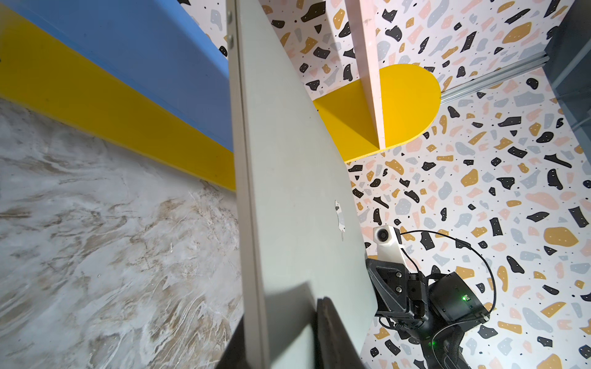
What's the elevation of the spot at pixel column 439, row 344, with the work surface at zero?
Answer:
395mm
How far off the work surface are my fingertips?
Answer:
315mm
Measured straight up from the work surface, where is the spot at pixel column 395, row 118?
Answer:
429mm
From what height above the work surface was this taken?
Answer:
363mm
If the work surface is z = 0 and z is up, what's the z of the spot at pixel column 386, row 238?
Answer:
355mm
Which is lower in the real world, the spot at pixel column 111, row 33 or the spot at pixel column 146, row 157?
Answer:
The spot at pixel column 146, row 157
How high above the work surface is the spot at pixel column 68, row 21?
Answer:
142mm
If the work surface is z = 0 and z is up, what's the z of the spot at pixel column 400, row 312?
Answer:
352mm
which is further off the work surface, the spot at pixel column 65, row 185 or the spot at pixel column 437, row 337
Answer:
The spot at pixel column 437, row 337
